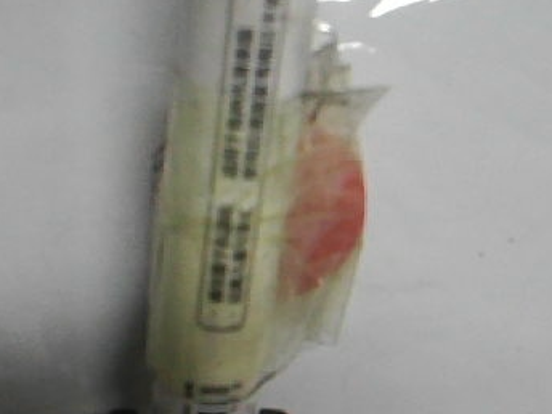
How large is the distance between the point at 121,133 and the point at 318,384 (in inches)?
2.06

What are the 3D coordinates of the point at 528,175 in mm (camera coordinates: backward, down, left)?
(-125, -5, -38)

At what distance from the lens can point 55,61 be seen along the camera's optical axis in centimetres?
10.7

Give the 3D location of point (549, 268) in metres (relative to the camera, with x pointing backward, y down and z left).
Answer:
(-0.131, 0.010, -0.043)

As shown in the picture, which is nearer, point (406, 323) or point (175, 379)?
point (175, 379)

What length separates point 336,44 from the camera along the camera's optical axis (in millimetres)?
111

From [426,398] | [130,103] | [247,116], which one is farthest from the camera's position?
[426,398]

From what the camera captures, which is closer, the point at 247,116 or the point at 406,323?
the point at 247,116

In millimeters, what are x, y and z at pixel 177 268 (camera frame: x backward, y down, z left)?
(-96, 8, 12)

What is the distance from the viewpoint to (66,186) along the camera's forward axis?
0.11 metres

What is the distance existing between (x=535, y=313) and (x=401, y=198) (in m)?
0.03

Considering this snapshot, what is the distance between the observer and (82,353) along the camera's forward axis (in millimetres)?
122

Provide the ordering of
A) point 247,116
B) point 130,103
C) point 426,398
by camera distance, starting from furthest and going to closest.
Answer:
1. point 426,398
2. point 130,103
3. point 247,116

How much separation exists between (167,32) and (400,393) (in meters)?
0.07

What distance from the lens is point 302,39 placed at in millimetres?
91

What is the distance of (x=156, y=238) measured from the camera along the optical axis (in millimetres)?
100

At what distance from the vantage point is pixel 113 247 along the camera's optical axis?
0.385 feet

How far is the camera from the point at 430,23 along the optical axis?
0.11 m

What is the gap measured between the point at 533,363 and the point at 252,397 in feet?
0.18

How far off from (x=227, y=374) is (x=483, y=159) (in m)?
0.05

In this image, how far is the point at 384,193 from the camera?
0.12 m

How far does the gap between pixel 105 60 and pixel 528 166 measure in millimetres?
65

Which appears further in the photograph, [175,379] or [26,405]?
[26,405]
